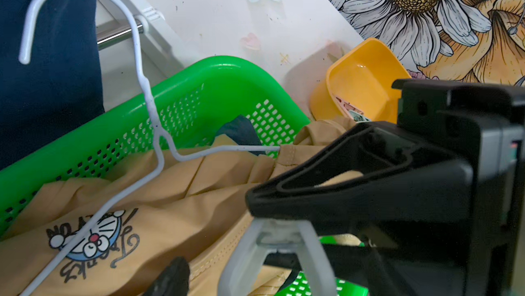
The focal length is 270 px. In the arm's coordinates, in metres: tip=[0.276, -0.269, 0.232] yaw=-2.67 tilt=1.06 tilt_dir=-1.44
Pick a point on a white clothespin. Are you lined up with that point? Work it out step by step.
White clothespin: at (272, 234)
Where the gripper would land if lowered vertically: (282, 273)
Offset right in the image: about -0.001 m
Offset up in the image: about 0.012 m
Image right, in the arm's axes = (cos(yaw), sin(yaw)) = (cos(-2.67), sin(-2.67)) = (-0.891, -0.454)
Image up, in the arm's axes = (-sin(yaw), cos(yaw)) = (0.454, -0.891)
Move = offset right * image right + offset up * image up = -0.001 * (-0.891, -0.454) + 0.012 * (0.454, -0.891) = (0.006, -0.010) m
New position = tip + move = (0.276, -0.269) + (0.006, -0.010) = (0.282, -0.279) m
Distance to move = sqrt(0.006^2 + (-0.010)^2) = 0.012 m
Lined up (within 0.02 m)? 0.012 < 0.02, so yes
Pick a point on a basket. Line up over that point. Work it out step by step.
Basket: at (223, 88)
Where the gripper would land if lowered vertically: (282, 273)
Offset right in the image: about 0.020 m (measured parallel to the ground, though from here the point appears left of the landing spot)
Offset up in the image: about 0.174 m
Image right, in the arm's axes = (cos(yaw), sin(yaw)) = (cos(-2.67), sin(-2.67)) = (-0.891, -0.454)
Image up, in the arm's axes = (-sin(yaw), cos(yaw)) = (0.454, -0.891)
Move = offset right * image right + offset up * image up = 0.020 * (-0.891, -0.454) + 0.174 * (0.454, -0.891) = (0.061, -0.164) m
New position = tip + move = (0.276, -0.269) + (0.061, -0.164) = (0.337, -0.433) m
Distance to move = sqrt(0.061^2 + (-0.164)^2) = 0.175 m
Lined up already (within 0.02 m)? 0.175 >= 0.02, so no
